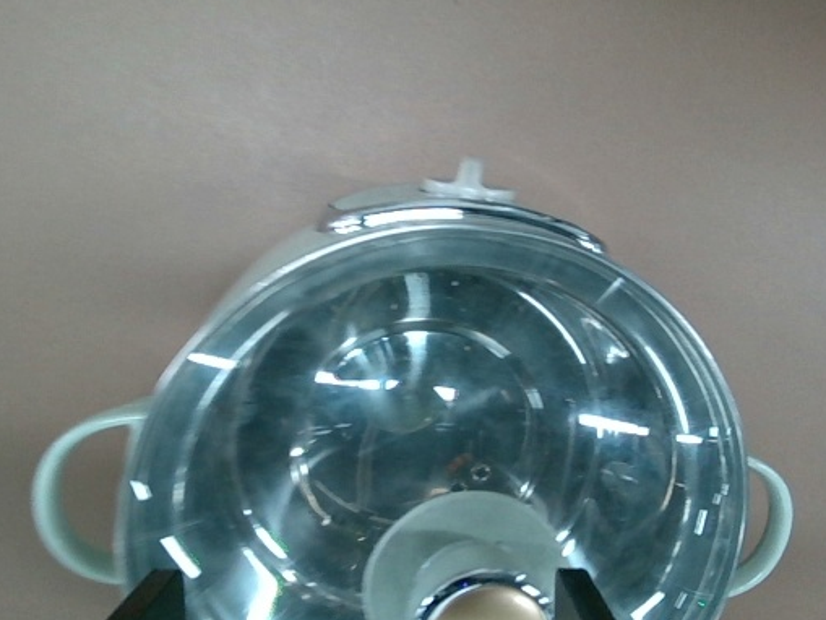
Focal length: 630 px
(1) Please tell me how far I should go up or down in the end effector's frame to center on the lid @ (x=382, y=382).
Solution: 3.7 cm up
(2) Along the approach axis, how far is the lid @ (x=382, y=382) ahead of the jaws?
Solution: 10.6 cm
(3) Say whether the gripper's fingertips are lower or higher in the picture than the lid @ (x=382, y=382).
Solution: lower
